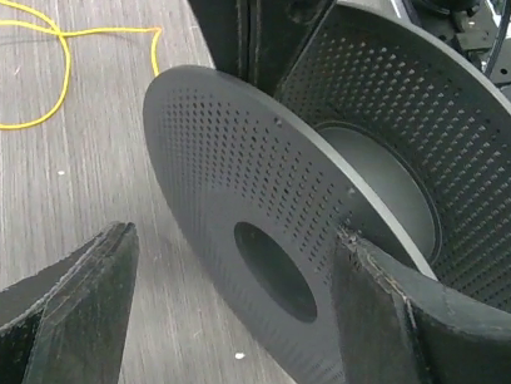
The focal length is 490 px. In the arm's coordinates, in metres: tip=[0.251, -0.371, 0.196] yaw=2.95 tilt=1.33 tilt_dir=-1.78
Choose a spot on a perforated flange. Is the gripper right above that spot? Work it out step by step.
Perforated flange: at (259, 192)
Where the gripper would land: (223, 329)
Gap right in the image ≈ 0.011 m
Gap up in the image ≈ 0.023 m
Image right, in the arm's axes = (cos(yaw), sin(yaw)) = (cos(2.95), sin(2.95)) = (-0.982, 0.190)
Image up, in the arm's axes = (-sin(yaw), cos(yaw)) = (-0.190, -0.982)
Move = gap right × image right + gap up × image up = 0.011 × (-0.982, 0.190) + 0.023 × (-0.190, -0.982) = (-0.015, -0.020) m
Goal = tip + move = (0.251, -0.371) + (-0.015, -0.020) = (0.236, -0.391) m
Distance to move = √((-0.015)² + (-0.020)²) = 0.025 m
Lined up (within 0.02 m)? 0.025 ≥ 0.02, so no
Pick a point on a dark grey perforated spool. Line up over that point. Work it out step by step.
Dark grey perforated spool: at (373, 73)
Where the gripper would land: (223, 329)
Gap right in the image ≈ 0.065 m
Gap up in the image ≈ 0.089 m
Image right, in the arm's axes = (cos(yaw), sin(yaw)) = (cos(2.95), sin(2.95)) = (-0.982, 0.190)
Image up, in the arm's axes = (-sin(yaw), cos(yaw)) = (-0.190, -0.982)
Move = gap right × image right + gap up × image up = 0.065 × (-0.982, 0.190) + 0.089 × (-0.190, -0.982) = (-0.081, -0.075) m
Goal = tip + move = (0.251, -0.371) + (-0.081, -0.075) = (0.170, -0.446) m
Distance to move = √((-0.081)² + (-0.075)²) = 0.110 m
Lined up to begin with (within 0.02 m)? 0.110 ≥ 0.02, so no
